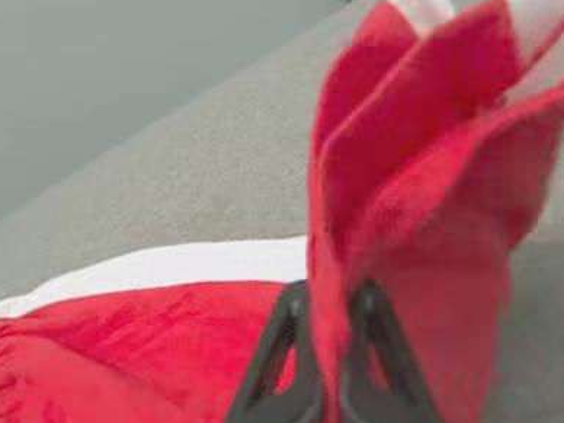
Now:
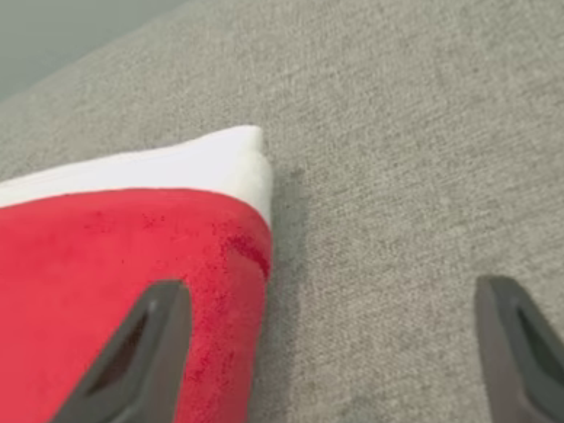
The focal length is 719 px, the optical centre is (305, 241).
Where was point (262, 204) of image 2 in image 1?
[292, 276]
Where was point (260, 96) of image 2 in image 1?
[297, 178]
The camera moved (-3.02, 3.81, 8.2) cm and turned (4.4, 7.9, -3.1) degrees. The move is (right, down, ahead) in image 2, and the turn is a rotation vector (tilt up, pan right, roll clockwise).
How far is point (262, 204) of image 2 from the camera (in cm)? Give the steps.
In image 1: (292, 276)
Lens distortion: small
Without the rotation = (292, 276) rotated by (-4.4, -7.9, 3.1) degrees = (188, 329)
Disparity in y = 329 - 204 = 125 px
Pixels from centre = 329 - 241 = 88 px
Depth = (focal length · move down - pixels from centre · move ahead) / disparity = (719 · 3.81 - 88 · 8.2) / 125 = (2739.39 - 721.6) / 125 = 2017.79 / 125 = 16.1 cm
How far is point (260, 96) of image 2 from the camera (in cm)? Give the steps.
In image 1: (297, 178)
Lens distortion: small
Without the rotation = (297, 178) rotated by (-4.4, -7.9, 3.1) degrees = (199, 230)
Disparity in y = 230 - 96 = 134 px
Pixels from centre = 230 - 241 = -11 px
Depth = (focal length · move down - pixels from centre · move ahead) / disparity = (719 · 3.81 - (-11) · 8.2) / 134 = (2739.39 - (-90.2)) / 134 = 2829.59 / 134 = 21.1 cm
